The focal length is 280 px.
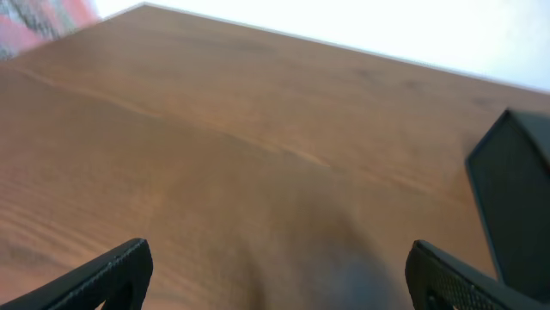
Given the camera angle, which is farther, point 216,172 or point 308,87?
point 308,87

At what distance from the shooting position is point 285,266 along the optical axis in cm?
23.3

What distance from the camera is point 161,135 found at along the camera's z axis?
0.334 metres

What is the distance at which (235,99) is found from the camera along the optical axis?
1.319ft

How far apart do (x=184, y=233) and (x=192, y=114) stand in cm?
17.6

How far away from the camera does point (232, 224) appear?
0.257 meters

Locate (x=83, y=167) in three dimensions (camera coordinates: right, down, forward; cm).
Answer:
(-20.1, 1.2, 28.8)

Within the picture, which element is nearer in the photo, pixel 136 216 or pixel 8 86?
pixel 136 216

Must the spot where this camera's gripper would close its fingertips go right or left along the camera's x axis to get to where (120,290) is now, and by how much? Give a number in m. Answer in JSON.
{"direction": "left", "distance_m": 0.044}

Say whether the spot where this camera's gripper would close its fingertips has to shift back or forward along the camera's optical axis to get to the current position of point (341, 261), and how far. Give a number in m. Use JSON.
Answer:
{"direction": "forward", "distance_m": 0.146}

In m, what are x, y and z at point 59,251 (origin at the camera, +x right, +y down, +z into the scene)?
(-0.177, 0.078, 0.224)

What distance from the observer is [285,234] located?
254mm

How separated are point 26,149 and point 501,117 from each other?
0.511m

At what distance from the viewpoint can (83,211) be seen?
25.2 cm

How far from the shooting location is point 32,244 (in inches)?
8.93

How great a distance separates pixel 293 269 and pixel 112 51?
468 millimetres

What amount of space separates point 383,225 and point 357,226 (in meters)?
0.027

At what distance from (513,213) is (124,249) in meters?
0.304

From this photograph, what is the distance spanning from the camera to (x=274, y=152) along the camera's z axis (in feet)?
1.082

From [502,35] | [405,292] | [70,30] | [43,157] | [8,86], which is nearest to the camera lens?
[405,292]

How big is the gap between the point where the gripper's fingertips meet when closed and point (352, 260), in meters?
0.171

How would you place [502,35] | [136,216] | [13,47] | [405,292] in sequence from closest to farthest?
[405,292] < [136,216] < [502,35] < [13,47]

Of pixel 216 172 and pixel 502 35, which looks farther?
pixel 502 35

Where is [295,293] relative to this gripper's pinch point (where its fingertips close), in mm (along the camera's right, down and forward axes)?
(15, 74, 123)

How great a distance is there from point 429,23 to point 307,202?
1.466 feet

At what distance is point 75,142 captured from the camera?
313 mm

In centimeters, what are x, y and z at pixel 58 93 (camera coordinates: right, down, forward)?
(-29.6, -8.4, 37.3)
